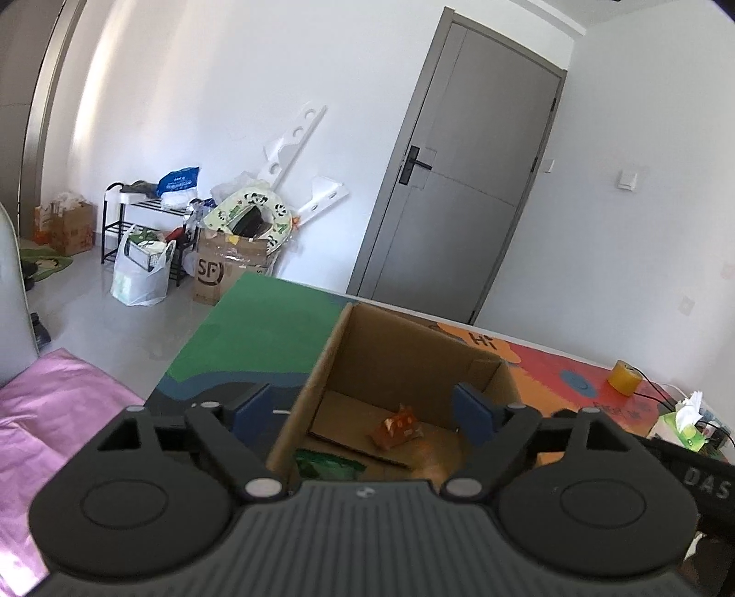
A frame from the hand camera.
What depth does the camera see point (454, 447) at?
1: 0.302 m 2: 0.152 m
1
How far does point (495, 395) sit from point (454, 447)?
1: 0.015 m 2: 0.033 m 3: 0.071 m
3
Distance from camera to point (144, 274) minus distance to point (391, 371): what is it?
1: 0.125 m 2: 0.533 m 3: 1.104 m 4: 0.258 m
3
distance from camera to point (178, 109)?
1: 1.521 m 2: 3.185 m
1
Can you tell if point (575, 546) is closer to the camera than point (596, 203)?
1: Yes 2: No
1
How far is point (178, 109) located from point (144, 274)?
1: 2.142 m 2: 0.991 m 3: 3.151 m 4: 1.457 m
2
